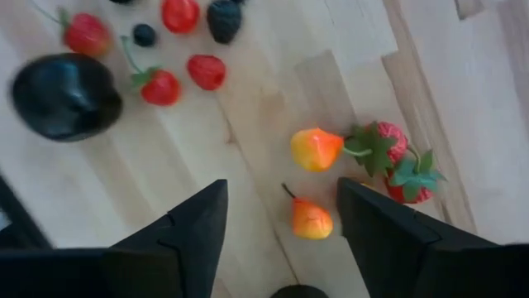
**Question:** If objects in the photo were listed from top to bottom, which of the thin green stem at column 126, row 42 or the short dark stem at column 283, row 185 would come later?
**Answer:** the short dark stem

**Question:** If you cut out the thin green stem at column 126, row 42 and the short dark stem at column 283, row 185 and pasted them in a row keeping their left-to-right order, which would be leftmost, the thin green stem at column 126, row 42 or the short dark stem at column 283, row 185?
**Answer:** the thin green stem

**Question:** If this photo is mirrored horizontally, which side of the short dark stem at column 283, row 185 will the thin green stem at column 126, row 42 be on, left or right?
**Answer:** right

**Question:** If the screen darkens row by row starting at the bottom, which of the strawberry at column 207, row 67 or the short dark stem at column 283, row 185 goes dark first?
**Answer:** the short dark stem

